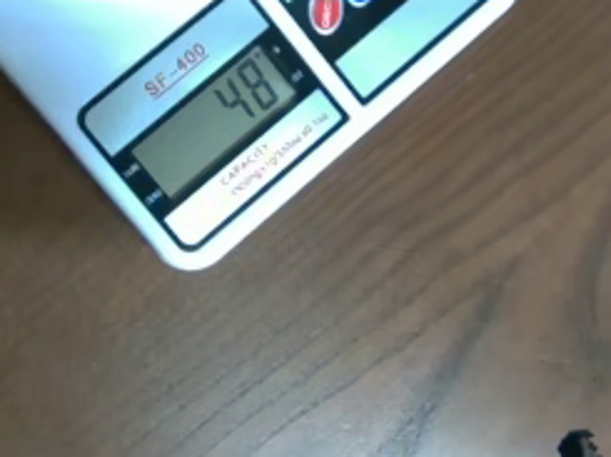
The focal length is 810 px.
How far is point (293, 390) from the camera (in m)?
0.263
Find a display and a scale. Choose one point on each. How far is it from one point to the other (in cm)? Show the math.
Display: pixel (248, 91), depth ≈ 25.3 cm
Scale: pixel (215, 33), depth ≈ 25.2 cm
Offset across the image ≈ 2.0 cm
Depth offset = 25.3 − 25.2 = 0.1 cm
Straight-line distance = √(offset across the image² + depth offset²) = √(2.0² + 0.1²) = 2.0 cm
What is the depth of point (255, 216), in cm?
25.3
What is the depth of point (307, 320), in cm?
26.6
